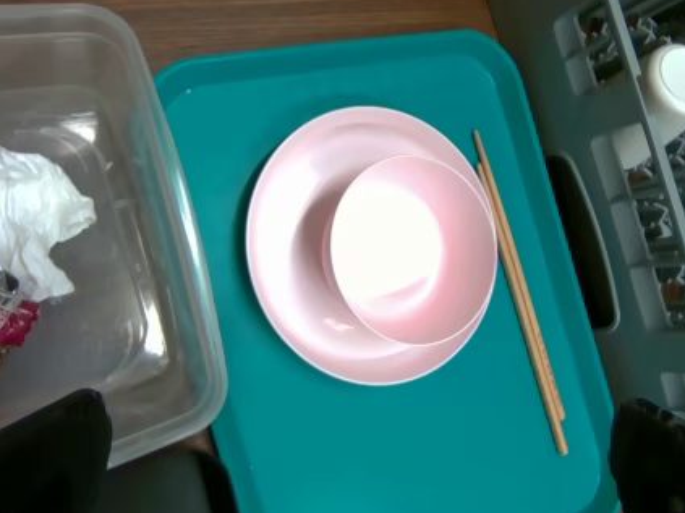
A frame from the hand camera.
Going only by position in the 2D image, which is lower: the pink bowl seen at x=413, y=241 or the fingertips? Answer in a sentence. The fingertips are lower in the 2D image.
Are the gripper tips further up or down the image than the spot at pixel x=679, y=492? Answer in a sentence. The gripper tips are further up in the image.
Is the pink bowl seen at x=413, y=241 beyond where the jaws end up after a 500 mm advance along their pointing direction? No
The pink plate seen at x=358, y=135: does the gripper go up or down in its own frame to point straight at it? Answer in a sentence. In gripper coordinates, pointing straight at the pink plate seen at x=358, y=135 requires the gripper to move down.
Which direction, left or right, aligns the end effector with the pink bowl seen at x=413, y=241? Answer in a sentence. Relative to the end effector, the pink bowl seen at x=413, y=241 falls on the right.
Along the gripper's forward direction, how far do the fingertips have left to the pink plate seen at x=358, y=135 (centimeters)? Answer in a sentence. Along the gripper's pointing direction, the pink plate seen at x=358, y=135 lies ahead of the fingertips by 28.5 cm.
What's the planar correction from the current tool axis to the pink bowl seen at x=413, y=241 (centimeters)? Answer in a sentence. In the gripper frame, pointing the fingers straight at the pink bowl seen at x=413, y=241 calls for a shift of 3.7 cm right and 10.0 cm down.
